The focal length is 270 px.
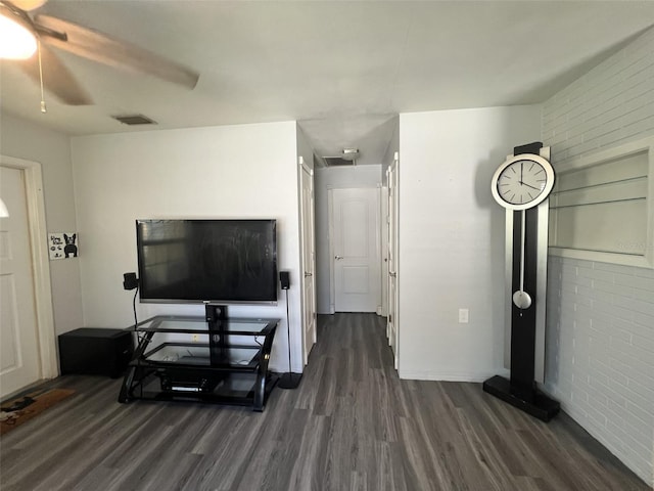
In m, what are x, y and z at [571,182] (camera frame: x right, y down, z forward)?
(1.83, -0.47, 2.02)

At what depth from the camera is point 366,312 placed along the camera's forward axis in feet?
14.8

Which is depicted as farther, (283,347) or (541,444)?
(283,347)

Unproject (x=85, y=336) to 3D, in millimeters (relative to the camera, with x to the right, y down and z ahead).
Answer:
(-2375, 889, 2658)

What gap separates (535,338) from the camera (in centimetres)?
206

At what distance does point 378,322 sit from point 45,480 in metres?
3.51

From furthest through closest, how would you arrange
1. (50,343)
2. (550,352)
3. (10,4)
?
(50,343)
(550,352)
(10,4)

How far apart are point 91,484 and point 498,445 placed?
2449 mm

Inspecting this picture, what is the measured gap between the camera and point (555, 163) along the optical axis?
213cm

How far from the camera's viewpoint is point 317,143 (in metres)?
3.24

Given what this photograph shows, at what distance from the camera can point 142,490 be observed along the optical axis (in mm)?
1483

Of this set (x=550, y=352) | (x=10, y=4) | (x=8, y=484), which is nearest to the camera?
(x=10, y=4)

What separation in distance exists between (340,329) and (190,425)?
2.20m

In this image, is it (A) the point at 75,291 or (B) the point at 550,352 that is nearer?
(B) the point at 550,352

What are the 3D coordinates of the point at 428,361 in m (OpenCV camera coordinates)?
(0.94, 1.08, 2.51)

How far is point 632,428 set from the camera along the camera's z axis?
157cm

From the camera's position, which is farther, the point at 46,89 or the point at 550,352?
the point at 550,352

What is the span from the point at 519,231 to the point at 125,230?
366cm

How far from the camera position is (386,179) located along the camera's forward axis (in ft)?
11.8

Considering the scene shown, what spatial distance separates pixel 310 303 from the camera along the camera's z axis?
3105 mm

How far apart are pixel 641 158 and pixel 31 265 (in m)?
4.76

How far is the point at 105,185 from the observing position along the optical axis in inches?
111

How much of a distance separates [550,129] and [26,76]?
147 inches
